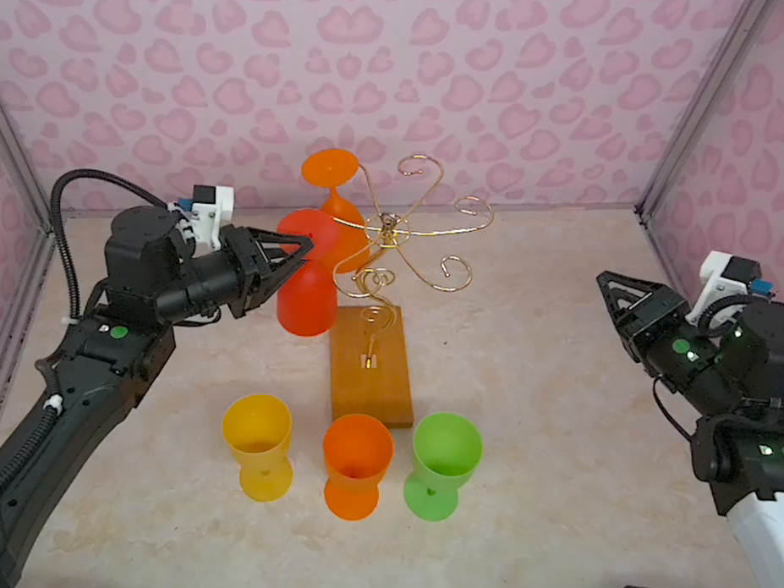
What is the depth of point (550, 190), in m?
1.237
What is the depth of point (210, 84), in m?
1.056
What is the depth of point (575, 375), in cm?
100.3
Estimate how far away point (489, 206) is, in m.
1.252
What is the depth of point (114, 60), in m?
1.018
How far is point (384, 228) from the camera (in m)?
0.765
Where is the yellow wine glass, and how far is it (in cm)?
(258, 427), 83.3 cm
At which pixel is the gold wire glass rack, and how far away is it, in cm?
(392, 229), 76.5 cm
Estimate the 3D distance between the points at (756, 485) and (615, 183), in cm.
83.1
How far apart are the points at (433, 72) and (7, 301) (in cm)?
85.1
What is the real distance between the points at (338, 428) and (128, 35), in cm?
67.6
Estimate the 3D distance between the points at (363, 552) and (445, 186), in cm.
69.4
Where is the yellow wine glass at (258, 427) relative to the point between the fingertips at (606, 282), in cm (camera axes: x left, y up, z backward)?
41.2, -19.4, -10.1
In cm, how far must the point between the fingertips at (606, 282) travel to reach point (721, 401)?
18.9
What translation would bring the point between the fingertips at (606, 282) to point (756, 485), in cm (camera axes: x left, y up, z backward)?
-1.2, -15.5, 23.0
